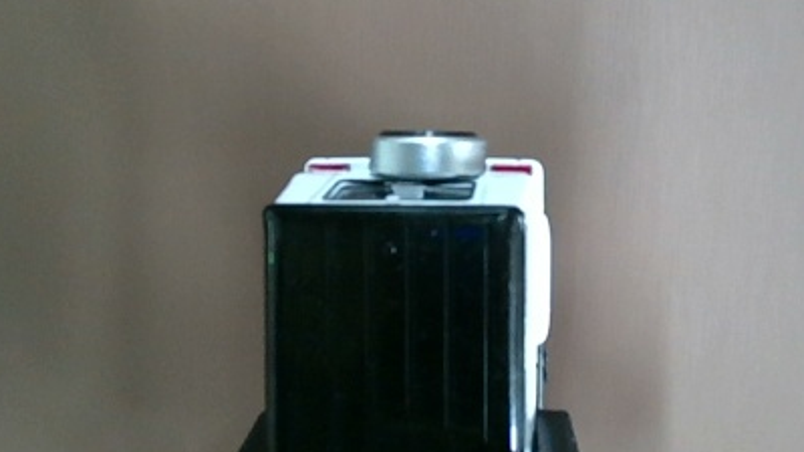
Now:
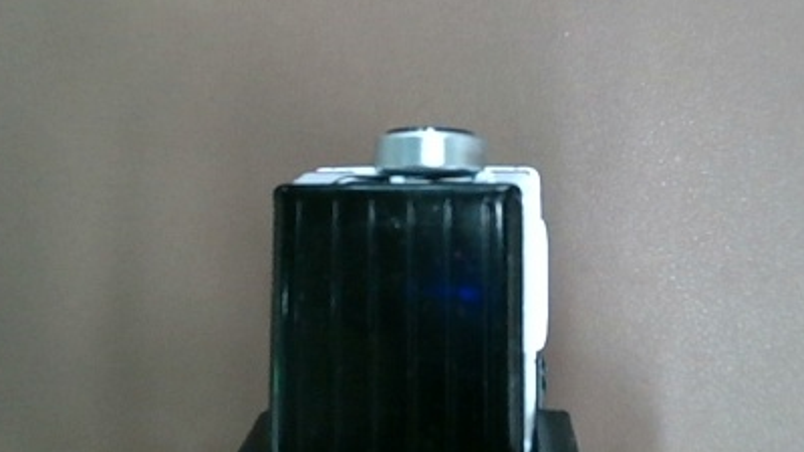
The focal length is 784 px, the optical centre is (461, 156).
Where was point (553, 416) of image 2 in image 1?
on the gripper
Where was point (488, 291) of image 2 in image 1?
moved
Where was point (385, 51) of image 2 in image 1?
out of view
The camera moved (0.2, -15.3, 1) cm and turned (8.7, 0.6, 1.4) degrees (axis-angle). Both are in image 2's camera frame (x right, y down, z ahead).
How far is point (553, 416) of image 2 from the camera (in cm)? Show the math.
Match in image 1: it moves with the camera, so can't triangulate
Depth ≈ 15.6 cm
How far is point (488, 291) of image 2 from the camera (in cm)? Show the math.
Match in image 1: it moved, so can't triangulate
Depth ≈ 12.5 cm
